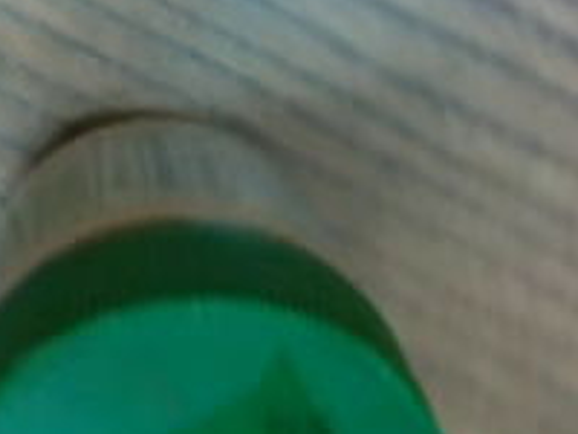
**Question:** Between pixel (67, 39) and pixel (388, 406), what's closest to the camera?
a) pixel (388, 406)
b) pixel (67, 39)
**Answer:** a) pixel (388, 406)

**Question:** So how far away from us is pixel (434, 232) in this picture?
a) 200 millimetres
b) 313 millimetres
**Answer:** a) 200 millimetres

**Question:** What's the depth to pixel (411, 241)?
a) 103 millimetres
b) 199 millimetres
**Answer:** b) 199 millimetres

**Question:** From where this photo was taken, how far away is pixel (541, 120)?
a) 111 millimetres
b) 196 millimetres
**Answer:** b) 196 millimetres

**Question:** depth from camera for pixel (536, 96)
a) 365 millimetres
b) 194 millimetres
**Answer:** b) 194 millimetres

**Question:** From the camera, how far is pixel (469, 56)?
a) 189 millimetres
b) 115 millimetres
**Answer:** a) 189 millimetres

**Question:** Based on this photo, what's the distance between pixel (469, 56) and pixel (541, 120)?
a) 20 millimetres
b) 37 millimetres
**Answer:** a) 20 millimetres

